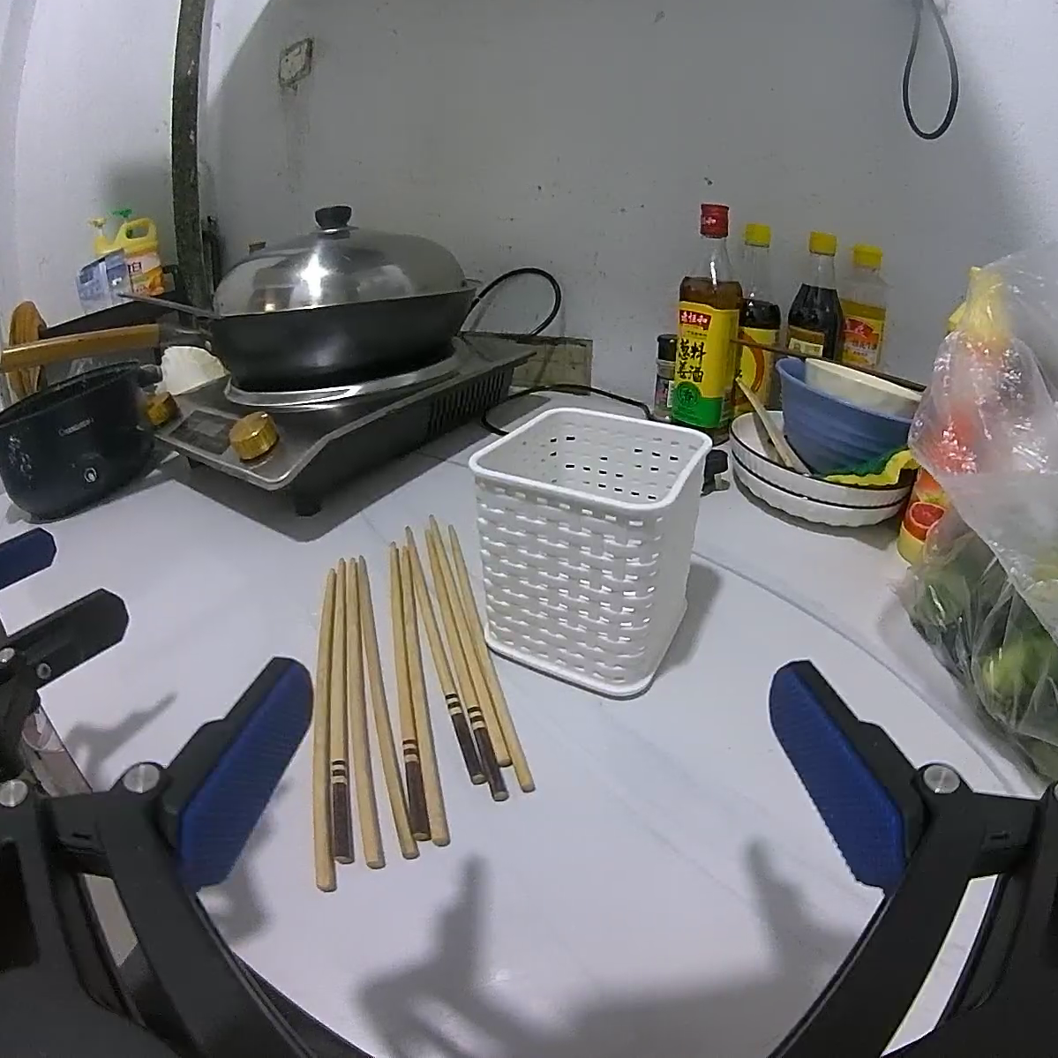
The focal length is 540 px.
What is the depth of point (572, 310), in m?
0.710
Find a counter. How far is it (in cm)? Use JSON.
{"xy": [618, 881], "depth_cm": 18.0}
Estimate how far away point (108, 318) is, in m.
0.763
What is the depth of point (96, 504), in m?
0.475
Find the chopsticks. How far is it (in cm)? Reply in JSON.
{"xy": [405, 688], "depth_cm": 27.2}
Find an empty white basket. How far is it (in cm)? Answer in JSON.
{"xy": [586, 564], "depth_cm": 24.2}
